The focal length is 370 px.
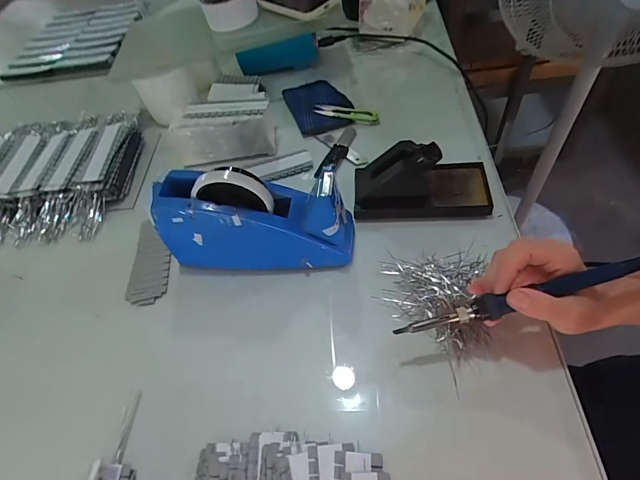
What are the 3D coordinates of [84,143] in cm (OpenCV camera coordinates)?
(-36.6, -14.9, 57.4)

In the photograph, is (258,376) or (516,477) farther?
(258,376)

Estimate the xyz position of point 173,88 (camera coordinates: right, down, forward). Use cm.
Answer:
(-22.8, -23.6, 57.4)

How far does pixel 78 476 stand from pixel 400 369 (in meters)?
0.574

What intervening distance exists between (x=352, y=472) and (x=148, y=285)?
0.307m

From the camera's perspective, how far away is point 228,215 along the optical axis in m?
0.382

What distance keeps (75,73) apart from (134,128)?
32.7 centimetres

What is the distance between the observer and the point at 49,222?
0.516 m

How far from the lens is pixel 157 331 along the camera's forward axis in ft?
1.364

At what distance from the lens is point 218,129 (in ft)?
1.693

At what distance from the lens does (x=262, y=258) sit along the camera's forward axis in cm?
42.1

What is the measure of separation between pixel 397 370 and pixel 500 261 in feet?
0.452

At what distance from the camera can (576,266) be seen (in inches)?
12.01

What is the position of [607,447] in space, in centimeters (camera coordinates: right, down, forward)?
(33.5, 24.2, 43.1)

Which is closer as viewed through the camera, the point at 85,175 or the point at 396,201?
the point at 396,201

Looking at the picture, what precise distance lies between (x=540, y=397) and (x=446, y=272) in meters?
0.136

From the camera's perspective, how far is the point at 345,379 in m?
0.354

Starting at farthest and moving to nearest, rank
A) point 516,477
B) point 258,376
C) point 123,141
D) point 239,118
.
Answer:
point 123,141, point 239,118, point 258,376, point 516,477

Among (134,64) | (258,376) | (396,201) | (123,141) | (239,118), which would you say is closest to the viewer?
(258,376)

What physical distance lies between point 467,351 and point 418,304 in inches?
2.39

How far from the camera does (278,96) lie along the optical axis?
63.6 centimetres

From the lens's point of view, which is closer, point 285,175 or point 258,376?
point 258,376

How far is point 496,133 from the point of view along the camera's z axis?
139.0cm
